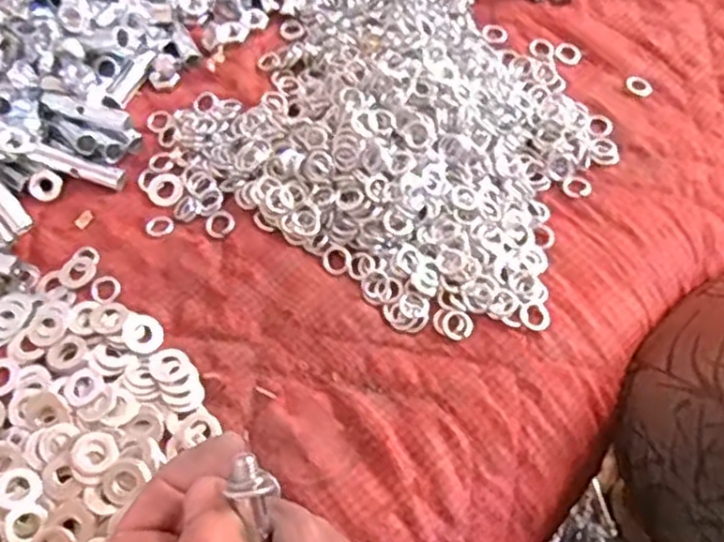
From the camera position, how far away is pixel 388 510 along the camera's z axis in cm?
26.7

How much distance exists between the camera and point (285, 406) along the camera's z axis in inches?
11.11

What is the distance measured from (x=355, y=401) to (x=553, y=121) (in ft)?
0.523

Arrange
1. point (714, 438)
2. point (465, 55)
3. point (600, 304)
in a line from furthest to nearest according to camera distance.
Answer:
point (465, 55)
point (600, 304)
point (714, 438)

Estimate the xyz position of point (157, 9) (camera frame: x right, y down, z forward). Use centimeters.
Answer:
(-10.2, -13.0, 35.7)

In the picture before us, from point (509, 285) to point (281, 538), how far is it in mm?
141

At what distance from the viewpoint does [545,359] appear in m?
0.289

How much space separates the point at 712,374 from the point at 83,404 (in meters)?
0.240

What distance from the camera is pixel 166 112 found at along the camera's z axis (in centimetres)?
34.4

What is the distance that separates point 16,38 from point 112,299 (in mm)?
131

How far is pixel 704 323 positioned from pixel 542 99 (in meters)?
0.127

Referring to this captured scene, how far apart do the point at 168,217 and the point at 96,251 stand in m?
0.034

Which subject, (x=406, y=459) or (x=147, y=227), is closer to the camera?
(x=406, y=459)

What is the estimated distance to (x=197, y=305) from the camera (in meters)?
0.298

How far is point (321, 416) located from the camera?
283 millimetres

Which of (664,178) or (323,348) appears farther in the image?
(664,178)

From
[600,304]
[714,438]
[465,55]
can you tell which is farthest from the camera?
[465,55]

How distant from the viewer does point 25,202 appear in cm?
32.3

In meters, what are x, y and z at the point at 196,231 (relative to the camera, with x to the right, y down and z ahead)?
(-0.071, -0.017, 0.309)

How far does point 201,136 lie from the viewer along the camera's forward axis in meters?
0.333

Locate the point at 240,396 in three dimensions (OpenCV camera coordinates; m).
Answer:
(-0.048, 0.050, 0.284)

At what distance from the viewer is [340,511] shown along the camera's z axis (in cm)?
26.4

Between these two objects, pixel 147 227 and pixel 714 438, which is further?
pixel 147 227
